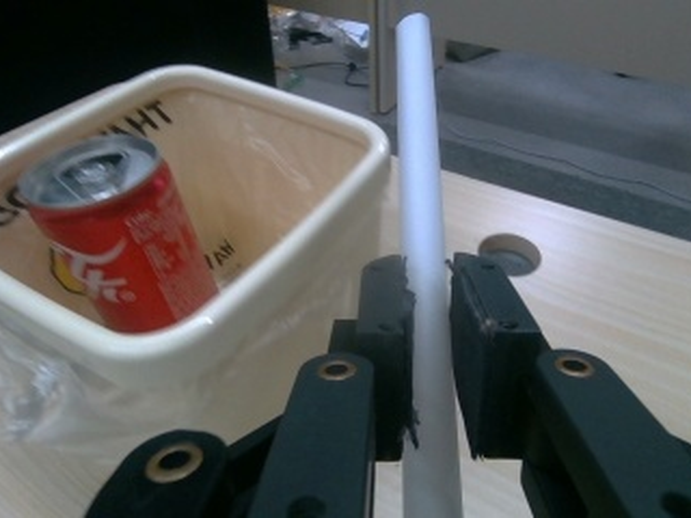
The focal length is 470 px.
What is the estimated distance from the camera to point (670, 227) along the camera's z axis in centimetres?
133.0

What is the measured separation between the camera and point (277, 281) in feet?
0.55

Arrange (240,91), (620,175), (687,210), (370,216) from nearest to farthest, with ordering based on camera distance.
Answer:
1. (370,216)
2. (240,91)
3. (687,210)
4. (620,175)

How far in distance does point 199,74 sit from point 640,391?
325 millimetres

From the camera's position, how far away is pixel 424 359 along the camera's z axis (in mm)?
94

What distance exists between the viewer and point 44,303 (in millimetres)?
160

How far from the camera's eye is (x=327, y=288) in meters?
0.21

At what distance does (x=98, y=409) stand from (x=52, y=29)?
1.00 meters

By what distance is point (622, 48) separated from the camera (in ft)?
4.20

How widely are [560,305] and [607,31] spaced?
131.2cm

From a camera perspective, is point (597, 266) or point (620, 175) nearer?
point (597, 266)

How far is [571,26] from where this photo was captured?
1320mm

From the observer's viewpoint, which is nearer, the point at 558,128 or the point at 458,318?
the point at 458,318

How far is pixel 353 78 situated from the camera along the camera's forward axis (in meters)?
2.11

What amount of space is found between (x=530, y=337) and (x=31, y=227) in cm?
25.3

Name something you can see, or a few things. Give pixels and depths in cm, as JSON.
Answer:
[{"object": "red soda can", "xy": [115, 238], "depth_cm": 19.7}, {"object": "cream square bin", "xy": [283, 253], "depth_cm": 16.9}, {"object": "white straw", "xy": [424, 184], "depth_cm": 12.5}]

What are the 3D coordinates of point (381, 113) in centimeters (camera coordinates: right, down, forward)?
(14.7, -58.3, 187.1)

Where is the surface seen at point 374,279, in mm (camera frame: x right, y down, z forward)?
(6, 4, 95)
